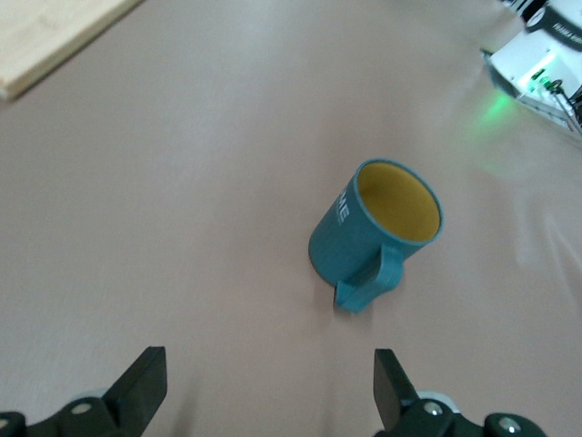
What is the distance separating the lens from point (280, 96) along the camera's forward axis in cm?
44.0

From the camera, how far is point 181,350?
239mm

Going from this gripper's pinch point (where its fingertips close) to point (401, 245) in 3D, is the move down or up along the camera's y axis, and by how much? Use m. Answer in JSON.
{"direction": "up", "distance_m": 0.046}

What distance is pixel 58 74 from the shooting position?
0.33 m

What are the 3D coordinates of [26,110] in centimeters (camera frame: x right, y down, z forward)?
(-22.6, -9.5, 29.6)

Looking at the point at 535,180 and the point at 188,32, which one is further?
the point at 535,180

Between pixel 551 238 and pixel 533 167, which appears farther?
pixel 533 167

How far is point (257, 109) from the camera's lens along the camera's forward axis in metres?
0.41

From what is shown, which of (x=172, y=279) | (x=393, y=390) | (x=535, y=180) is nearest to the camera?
(x=393, y=390)

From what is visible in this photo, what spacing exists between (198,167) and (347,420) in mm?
246

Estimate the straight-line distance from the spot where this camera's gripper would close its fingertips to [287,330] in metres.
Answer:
0.11

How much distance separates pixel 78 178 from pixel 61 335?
12.5cm

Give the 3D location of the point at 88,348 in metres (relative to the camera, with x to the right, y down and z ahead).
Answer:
(-0.129, 0.079, 0.220)

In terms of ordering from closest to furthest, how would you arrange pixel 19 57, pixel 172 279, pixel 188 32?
pixel 172 279 → pixel 19 57 → pixel 188 32

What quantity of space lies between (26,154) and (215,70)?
22.8 centimetres

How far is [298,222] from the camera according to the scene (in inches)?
13.36

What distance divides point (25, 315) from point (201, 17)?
42.5cm

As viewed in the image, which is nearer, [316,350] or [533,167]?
[316,350]

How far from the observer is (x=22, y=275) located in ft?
0.75

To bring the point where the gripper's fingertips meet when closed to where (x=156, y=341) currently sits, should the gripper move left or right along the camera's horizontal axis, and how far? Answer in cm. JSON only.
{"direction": "left", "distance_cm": 8.2}

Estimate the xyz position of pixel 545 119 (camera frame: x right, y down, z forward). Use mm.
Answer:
(549, -224, 763)

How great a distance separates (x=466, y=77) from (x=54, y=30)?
707 millimetres

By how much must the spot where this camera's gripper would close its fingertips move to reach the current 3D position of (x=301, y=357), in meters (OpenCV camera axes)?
(0.016, 0.040, 0.103)

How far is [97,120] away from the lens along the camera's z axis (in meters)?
0.32

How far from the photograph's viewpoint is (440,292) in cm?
35.8

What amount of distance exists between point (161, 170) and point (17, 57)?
6.24 inches

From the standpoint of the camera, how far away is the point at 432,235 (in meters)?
0.26
